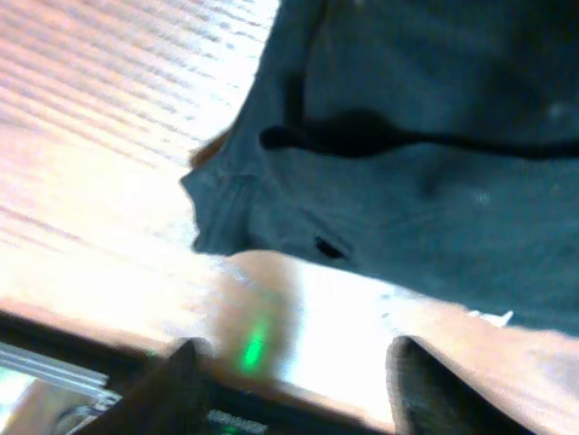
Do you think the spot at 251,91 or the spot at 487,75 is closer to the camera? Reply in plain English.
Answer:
Between the spot at 251,91 and the spot at 487,75, the one closer to the camera is the spot at 487,75.
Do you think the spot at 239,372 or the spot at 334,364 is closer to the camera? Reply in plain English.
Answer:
Between the spot at 239,372 and the spot at 334,364, the one closer to the camera is the spot at 334,364.
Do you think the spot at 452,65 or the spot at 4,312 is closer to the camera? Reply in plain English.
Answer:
Between the spot at 452,65 and the spot at 4,312, the one closer to the camera is the spot at 452,65.
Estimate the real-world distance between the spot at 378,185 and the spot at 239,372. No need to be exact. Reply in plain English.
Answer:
The direct distance between the spot at 378,185 and the spot at 239,372 works out to 22 cm.
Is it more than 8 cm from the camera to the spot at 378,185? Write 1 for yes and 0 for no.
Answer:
1
